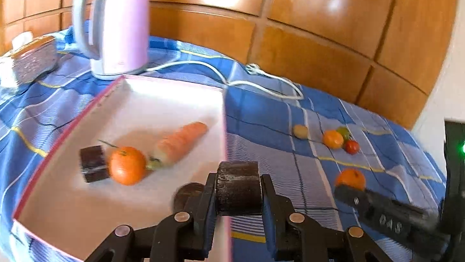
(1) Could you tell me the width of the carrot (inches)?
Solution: About 1.1 inches.
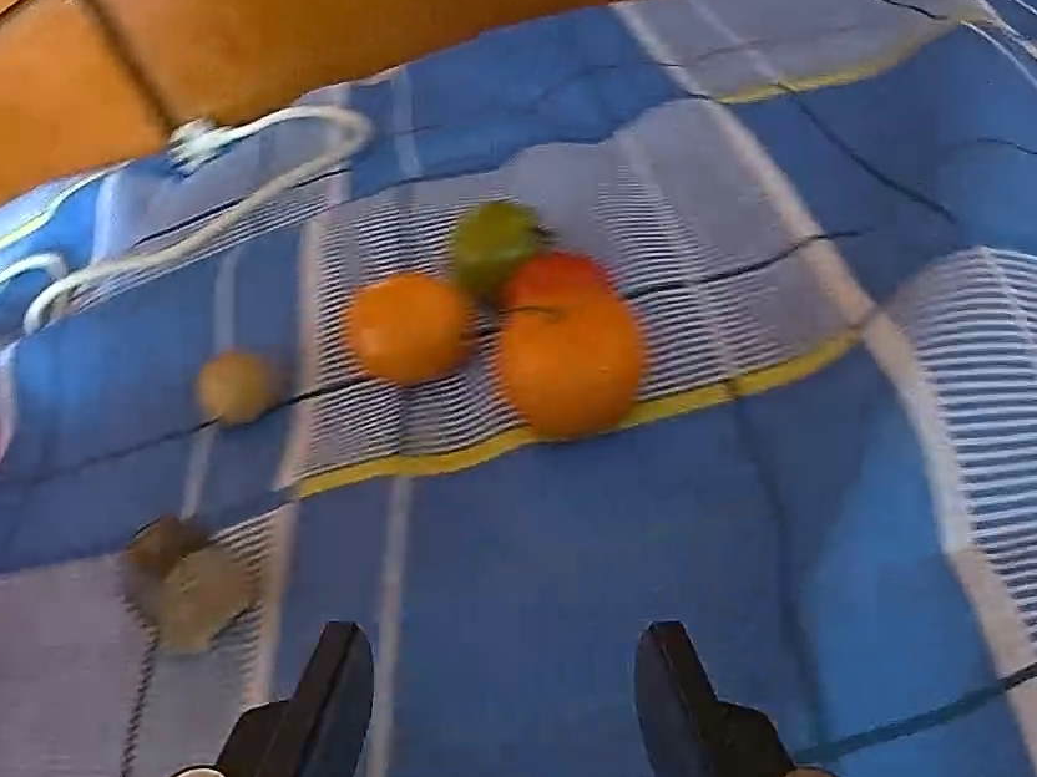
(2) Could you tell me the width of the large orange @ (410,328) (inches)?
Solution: About 1.5 inches.
